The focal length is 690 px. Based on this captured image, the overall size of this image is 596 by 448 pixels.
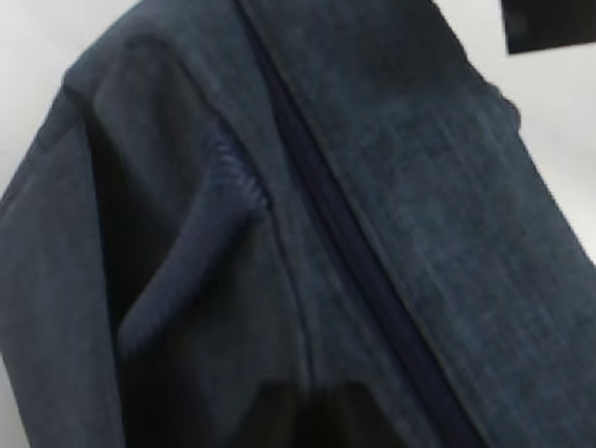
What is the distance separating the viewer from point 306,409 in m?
0.107

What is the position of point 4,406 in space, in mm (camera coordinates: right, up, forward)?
(-122, -76, 291)

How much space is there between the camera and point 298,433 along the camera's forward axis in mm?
99

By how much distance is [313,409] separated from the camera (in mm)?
108

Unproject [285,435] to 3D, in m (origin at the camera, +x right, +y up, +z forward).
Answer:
(-0.002, -0.029, 0.095)

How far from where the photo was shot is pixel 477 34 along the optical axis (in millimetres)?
426

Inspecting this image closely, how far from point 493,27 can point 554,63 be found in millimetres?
43

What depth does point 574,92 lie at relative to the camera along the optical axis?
421 mm

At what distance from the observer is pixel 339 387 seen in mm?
117

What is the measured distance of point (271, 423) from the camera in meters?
0.099

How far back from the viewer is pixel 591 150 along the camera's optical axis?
405 mm

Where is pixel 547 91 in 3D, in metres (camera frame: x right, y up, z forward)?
(0.148, 0.079, 0.417)

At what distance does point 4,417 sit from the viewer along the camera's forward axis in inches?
11.38
